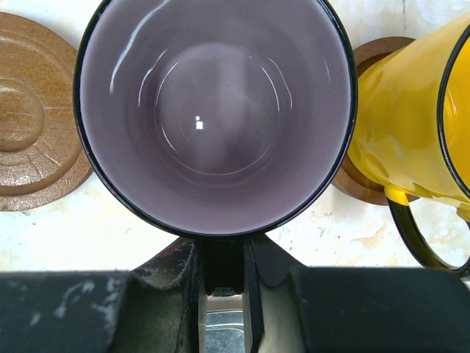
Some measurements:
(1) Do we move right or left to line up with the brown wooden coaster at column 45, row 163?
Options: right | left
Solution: left
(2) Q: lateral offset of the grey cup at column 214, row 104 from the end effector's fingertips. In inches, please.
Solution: left 0.2 inches
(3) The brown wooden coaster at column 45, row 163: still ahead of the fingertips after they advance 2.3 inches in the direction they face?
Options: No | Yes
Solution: No
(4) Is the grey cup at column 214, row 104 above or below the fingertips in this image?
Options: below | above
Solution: above
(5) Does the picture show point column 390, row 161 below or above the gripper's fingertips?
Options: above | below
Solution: above
